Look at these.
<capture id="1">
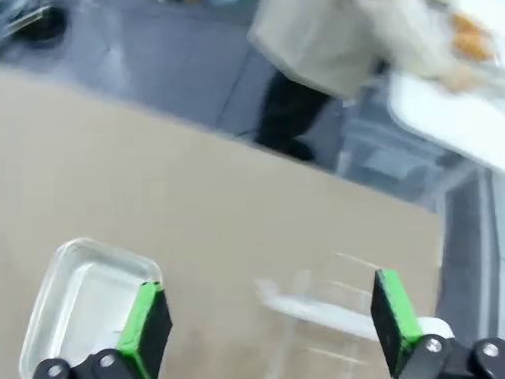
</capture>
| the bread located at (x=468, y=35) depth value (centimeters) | 81.7 |
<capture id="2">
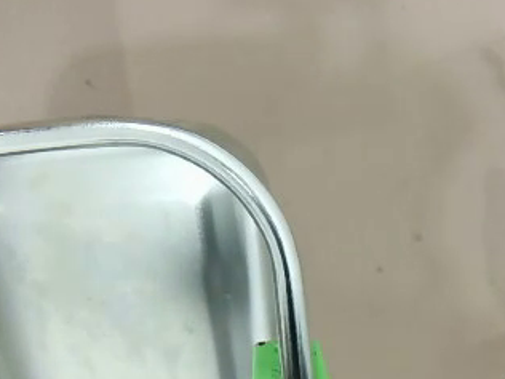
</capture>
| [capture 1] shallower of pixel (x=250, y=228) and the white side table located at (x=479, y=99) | pixel (x=250, y=228) |
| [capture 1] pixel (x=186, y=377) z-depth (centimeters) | 38.7 |
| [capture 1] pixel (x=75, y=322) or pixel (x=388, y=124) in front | pixel (x=75, y=322) |
